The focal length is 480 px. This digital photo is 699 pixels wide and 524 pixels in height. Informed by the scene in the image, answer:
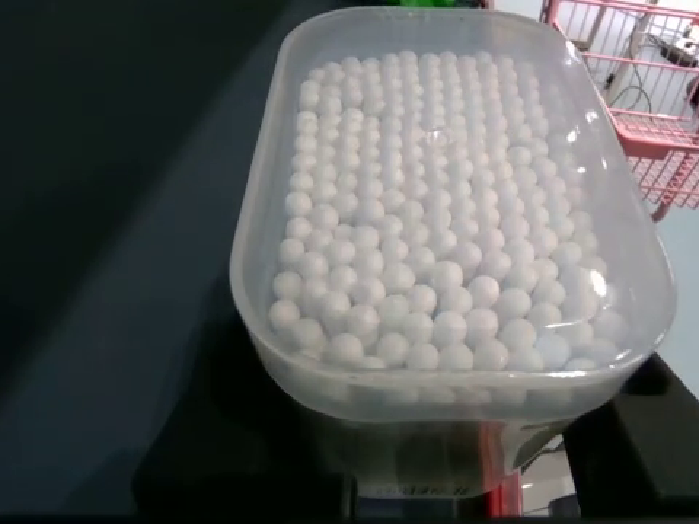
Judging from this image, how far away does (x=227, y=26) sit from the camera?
0.33 meters

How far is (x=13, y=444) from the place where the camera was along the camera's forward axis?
0.13 metres

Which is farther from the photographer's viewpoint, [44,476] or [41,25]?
[41,25]

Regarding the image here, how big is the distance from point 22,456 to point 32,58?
8.86 inches

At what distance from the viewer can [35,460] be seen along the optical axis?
0.13m

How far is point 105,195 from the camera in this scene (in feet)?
0.66

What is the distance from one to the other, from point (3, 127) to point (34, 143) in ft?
0.06

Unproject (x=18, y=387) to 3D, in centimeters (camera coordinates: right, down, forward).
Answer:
(-9.6, 3.7, 14.5)

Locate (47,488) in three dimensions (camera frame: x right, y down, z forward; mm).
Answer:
(-78, 58, 127)

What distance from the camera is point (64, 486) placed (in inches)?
5.03

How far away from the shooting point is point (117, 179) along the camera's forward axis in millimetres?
209

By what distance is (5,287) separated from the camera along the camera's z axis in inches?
6.61

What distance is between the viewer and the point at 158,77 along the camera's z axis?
0.889 feet

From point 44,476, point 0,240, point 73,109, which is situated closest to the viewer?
point 44,476

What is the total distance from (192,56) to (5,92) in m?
0.10

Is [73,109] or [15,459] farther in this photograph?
[73,109]

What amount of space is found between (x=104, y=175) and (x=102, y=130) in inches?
1.36

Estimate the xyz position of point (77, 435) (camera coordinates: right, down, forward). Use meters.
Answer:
(-0.075, 0.049, 0.137)

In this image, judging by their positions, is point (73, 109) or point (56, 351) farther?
point (73, 109)

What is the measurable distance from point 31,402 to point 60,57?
21.0cm

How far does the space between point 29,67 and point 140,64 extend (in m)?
0.05

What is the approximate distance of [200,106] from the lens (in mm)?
257

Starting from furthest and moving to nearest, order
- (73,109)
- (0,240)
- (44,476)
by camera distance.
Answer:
(73,109) > (0,240) > (44,476)
